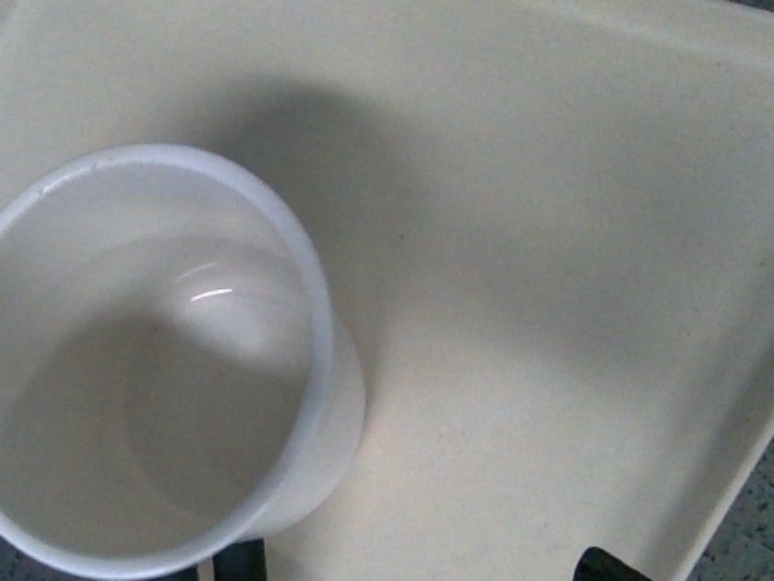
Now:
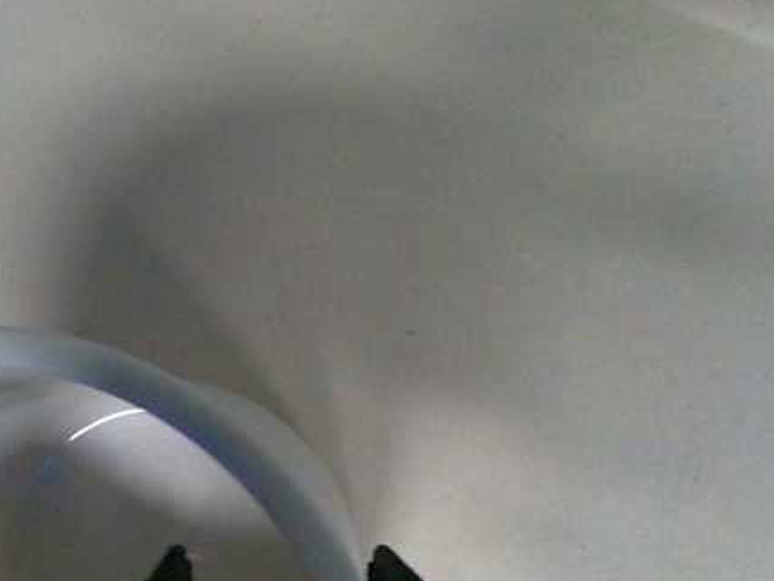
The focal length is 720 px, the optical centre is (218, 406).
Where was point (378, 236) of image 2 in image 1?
[379, 177]
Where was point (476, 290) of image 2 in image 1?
[445, 207]
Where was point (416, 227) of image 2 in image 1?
[405, 170]
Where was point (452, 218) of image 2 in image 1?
[429, 162]
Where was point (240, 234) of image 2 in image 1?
[287, 183]
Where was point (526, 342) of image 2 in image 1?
[479, 238]
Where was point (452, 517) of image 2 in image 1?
[429, 357]
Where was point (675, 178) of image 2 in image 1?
[580, 126]
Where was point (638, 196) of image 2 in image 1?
[555, 139]
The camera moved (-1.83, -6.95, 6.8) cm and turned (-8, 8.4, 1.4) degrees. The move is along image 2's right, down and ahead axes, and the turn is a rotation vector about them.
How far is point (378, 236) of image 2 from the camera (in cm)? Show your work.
Match in image 1: (379, 177)
Lens distortion: small
Without the rotation = (379, 177) rotated by (8, -8.4, -1.4) degrees = (270, 64)
Shift in y = 64 - 236 = -172 px
Pixels from centre = 64 - 406 = -342 px
Depth = (focal length * move down - pixels from centre * move ahead) / shift = (720 * (-6.95) - (-342) * 6.8) / (-172) = (-5004 - (-2325.6)) / (-172) = -2678.4 / (-172) = 15.6 cm
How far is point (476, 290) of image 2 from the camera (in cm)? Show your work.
Match in image 1: (445, 207)
Lens distortion: small
Without the rotation = (445, 207) rotated by (8, -8.4, -1.4) degrees = (335, 98)
Shift in y = 98 - 290 = -192 px
Pixels from centre = 98 - 406 = -308 px
Depth = (focal length * move down - pixels from centre * move ahead) / shift = (720 * (-6.95) - (-308) * 6.8) / (-192) = (-5004 - (-2094.4)) / (-192) = -2909.6 / (-192) = 15.2 cm
